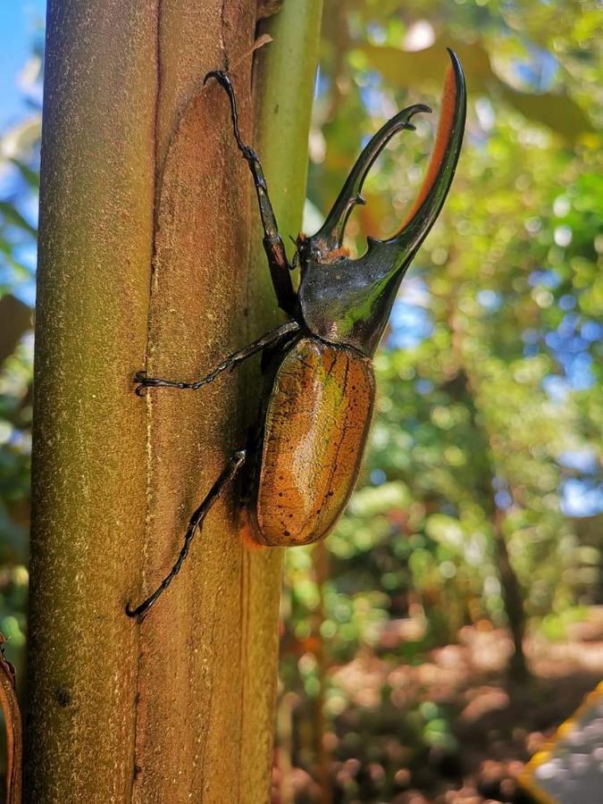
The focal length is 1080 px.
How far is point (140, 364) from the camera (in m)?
0.219
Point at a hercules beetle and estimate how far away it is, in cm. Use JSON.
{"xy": [322, 345], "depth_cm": 29.9}
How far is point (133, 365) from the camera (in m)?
0.218
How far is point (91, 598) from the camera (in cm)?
21.4
